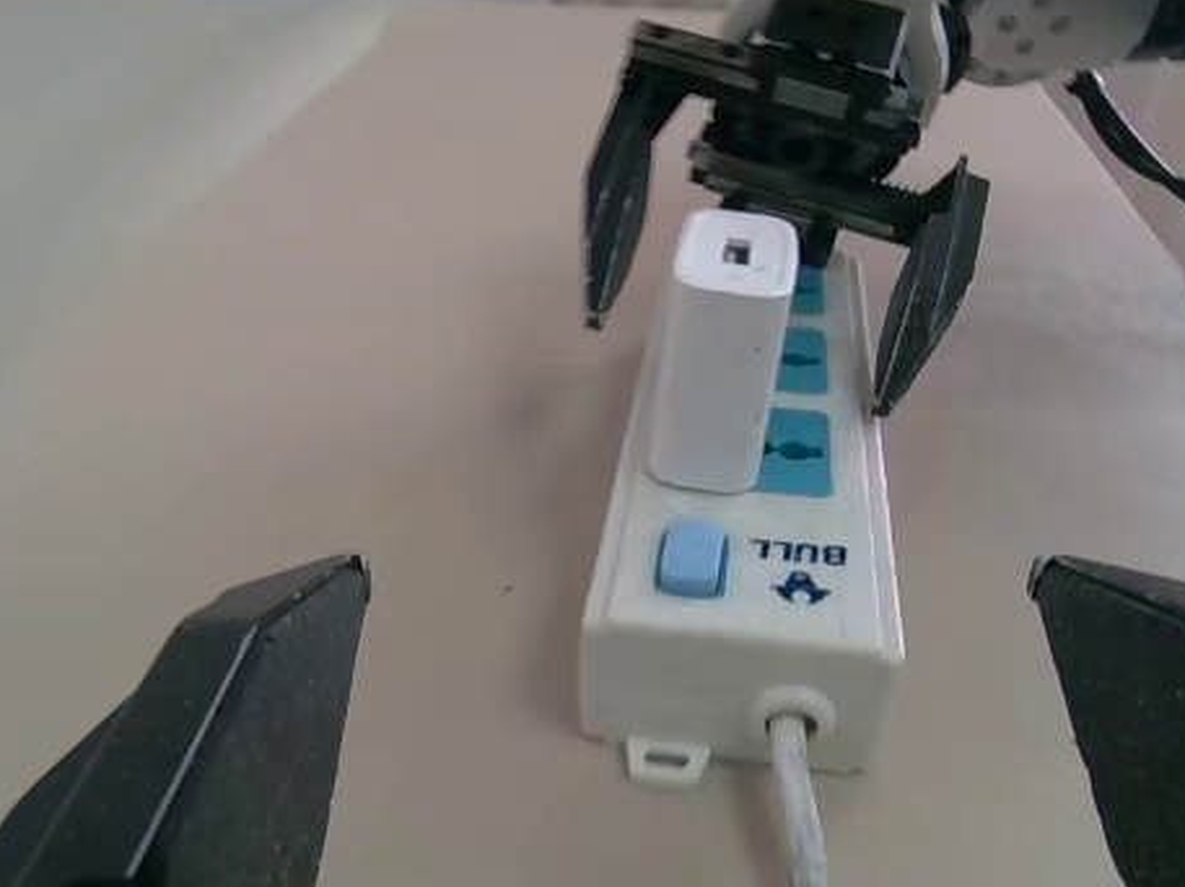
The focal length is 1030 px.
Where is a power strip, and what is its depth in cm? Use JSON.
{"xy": [740, 610], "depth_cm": 18.0}
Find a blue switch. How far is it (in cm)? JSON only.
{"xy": [693, 545], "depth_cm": 18.7}
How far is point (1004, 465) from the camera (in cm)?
27.3
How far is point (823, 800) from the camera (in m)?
0.193
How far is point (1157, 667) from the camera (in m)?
0.081
